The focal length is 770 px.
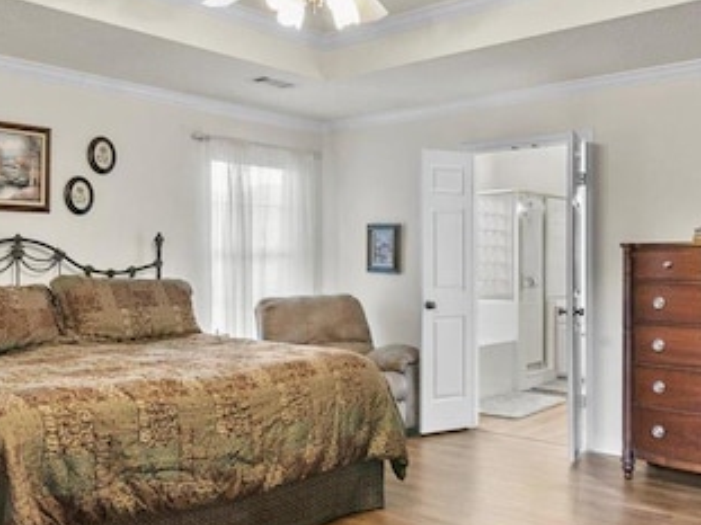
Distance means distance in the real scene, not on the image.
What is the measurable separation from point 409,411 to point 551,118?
7.73 ft

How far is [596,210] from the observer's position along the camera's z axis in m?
5.10

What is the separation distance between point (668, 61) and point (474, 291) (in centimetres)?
218

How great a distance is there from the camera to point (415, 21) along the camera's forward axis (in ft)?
15.5

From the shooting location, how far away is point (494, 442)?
5397 mm

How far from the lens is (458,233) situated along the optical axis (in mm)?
5908

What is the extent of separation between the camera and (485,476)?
4.52 m

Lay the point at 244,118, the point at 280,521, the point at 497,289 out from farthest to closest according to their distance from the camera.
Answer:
the point at 497,289 → the point at 244,118 → the point at 280,521

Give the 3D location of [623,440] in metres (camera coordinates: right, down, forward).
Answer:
(1.63, 1.06, 4.48)

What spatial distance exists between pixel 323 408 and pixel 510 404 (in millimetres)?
3630

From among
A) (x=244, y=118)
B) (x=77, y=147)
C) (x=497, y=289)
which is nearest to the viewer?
(x=77, y=147)

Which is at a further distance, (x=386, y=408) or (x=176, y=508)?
(x=386, y=408)

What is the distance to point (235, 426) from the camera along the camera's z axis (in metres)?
3.21

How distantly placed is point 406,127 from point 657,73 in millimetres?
2097

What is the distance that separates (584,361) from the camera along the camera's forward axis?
512cm

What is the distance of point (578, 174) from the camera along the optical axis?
16.4ft

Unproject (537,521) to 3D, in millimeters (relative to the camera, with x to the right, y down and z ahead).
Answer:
(921, 1273, 3707)

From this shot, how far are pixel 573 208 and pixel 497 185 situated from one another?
3.12 m

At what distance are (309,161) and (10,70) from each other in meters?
2.52

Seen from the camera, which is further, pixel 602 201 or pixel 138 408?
pixel 602 201

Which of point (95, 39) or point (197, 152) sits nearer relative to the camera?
point (95, 39)

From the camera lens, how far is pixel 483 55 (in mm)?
4557

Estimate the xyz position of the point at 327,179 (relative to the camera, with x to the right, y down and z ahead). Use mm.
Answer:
(-190, -730, 6809)
